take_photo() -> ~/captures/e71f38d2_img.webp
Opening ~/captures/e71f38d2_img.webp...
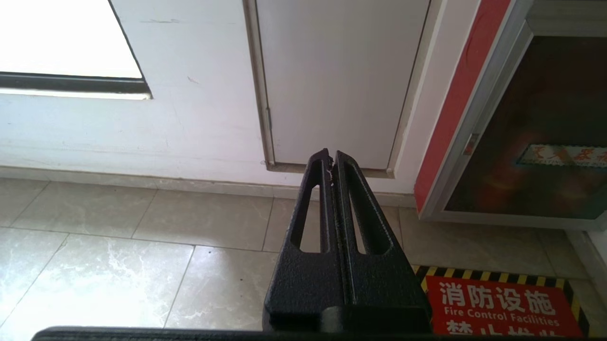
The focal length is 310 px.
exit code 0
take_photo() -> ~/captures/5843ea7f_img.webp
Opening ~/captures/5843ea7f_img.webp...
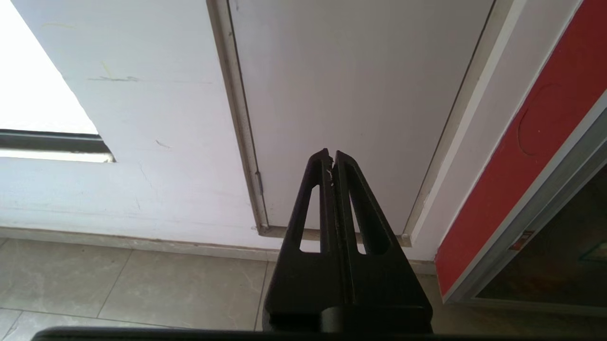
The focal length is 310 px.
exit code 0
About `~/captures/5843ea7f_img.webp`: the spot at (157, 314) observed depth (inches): 45
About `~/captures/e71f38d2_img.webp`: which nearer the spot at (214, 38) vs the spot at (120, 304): spot at (214, 38)
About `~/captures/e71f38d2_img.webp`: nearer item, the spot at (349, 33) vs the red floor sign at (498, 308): spot at (349, 33)
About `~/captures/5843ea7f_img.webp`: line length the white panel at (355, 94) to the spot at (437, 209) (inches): 18
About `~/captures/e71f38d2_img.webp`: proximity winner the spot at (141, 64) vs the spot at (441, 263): spot at (141, 64)
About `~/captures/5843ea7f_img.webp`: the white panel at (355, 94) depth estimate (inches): 29
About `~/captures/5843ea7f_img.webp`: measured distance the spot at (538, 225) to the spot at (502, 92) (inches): 12
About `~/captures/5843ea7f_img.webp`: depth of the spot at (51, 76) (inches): 32
